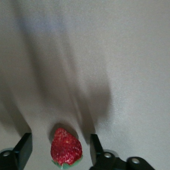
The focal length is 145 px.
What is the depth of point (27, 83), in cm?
13.1
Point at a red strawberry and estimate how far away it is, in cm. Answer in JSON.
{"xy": [65, 150], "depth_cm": 13.2}
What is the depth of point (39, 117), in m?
0.14
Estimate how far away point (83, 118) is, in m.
0.14
